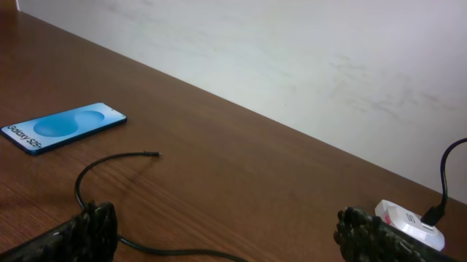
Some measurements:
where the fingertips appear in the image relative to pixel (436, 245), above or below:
Above.
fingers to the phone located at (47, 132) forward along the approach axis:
240 mm.
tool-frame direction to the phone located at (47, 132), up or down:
Down.
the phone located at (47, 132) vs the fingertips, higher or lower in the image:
Higher.
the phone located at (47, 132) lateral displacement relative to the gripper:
273 mm left.
